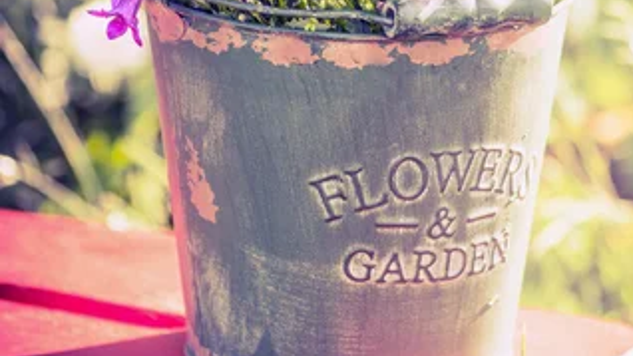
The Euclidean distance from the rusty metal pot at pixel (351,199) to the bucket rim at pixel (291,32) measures 6.7 cm.
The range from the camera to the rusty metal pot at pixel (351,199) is 74.2 cm.
